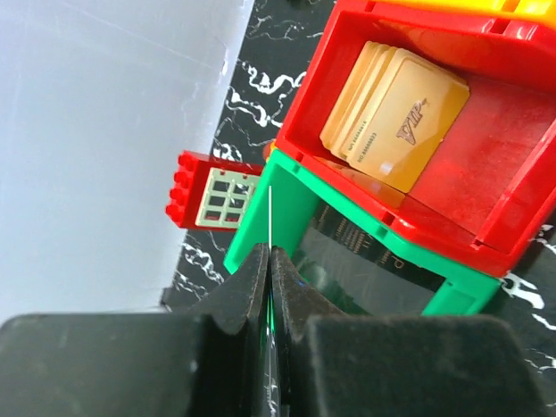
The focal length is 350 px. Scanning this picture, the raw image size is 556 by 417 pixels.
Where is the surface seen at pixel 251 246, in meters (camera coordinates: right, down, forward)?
(-0.025, 0.034, 0.321)

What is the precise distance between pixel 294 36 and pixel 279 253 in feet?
1.150

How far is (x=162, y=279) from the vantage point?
0.575 meters

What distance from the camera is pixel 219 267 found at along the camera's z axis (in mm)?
473

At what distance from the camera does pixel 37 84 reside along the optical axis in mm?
376

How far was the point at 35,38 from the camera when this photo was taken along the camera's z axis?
0.360 metres

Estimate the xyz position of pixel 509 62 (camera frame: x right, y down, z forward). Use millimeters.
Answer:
(130, -82, 196)

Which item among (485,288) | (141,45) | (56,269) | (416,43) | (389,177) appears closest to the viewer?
(485,288)

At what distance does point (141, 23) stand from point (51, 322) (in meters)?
0.469

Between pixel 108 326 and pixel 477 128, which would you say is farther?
pixel 477 128

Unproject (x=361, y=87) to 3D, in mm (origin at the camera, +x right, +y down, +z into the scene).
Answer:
(65, -93, 270)

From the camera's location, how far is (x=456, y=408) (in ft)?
0.094

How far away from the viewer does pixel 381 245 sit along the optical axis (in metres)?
0.280

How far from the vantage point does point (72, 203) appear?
446 mm

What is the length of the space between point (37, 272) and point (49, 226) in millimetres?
68

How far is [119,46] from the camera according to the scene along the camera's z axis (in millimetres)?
410

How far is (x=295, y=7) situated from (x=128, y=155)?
0.925 ft

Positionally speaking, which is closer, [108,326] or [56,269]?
[108,326]

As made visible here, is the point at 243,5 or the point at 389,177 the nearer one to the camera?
the point at 389,177

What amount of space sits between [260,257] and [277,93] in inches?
13.06

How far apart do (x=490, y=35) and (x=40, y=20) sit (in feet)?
1.352

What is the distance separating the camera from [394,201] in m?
0.236

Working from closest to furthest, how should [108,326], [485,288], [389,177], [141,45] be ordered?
[108,326] < [485,288] < [389,177] < [141,45]
